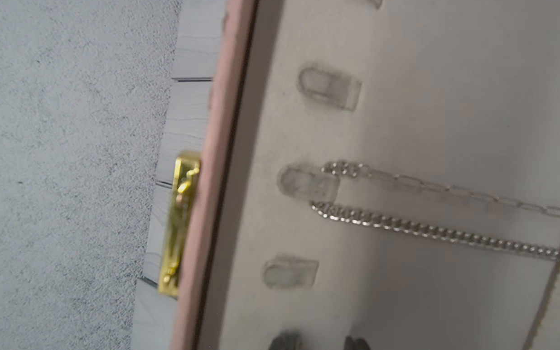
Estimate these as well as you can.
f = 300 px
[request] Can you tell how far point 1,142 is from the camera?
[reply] 323 mm
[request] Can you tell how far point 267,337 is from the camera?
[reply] 96 mm
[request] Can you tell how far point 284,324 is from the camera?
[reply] 98 mm
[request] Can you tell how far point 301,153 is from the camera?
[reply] 90 mm
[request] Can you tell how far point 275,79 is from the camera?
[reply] 80 mm
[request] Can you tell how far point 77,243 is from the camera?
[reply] 362 mm
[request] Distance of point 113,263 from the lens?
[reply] 383 mm
